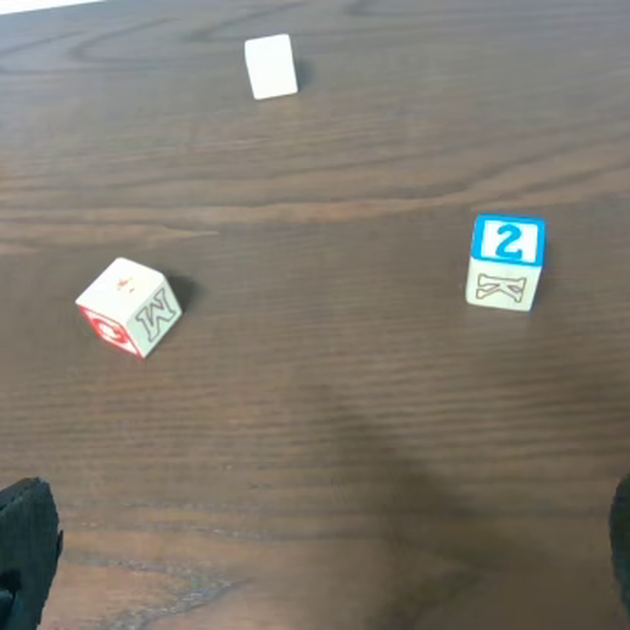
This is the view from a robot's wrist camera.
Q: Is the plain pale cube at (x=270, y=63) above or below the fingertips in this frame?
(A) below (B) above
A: (B)
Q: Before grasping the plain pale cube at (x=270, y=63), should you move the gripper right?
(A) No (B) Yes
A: (A)
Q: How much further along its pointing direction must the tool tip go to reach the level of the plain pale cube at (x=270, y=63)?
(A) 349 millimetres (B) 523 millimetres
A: (A)
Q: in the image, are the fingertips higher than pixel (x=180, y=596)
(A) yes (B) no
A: (A)
